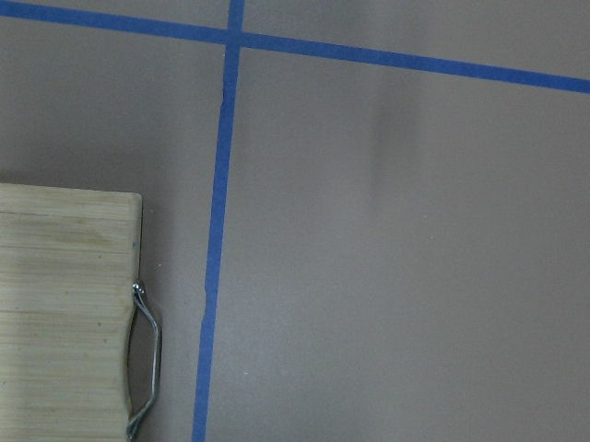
**Question:** Depth to the spot at (x=330, y=374), please.
**Answer:** 33.4 centimetres

**Question:** Give me the range from the camera to the spot at (x=147, y=212).
**Answer:** 30.8 centimetres

**Question:** What's the spatial distance between the metal handle at (x=157, y=354) and the spot at (x=200, y=390)?
**Answer:** 4.3 centimetres

**Question:** Give me the depth of the metal handle at (x=157, y=354).
**Answer:** 31.6 centimetres

**Question:** What's the camera's distance to the spot at (x=510, y=33)?
**Answer:** 32.8 centimetres

**Question:** Any idea how far the spot at (x=481, y=241) is from the spot at (x=147, y=212)?
**Answer:** 25.8 centimetres

**Question:** At what distance from the camera does the spot at (x=481, y=241) appear?
**Answer:** 33.9 centimetres

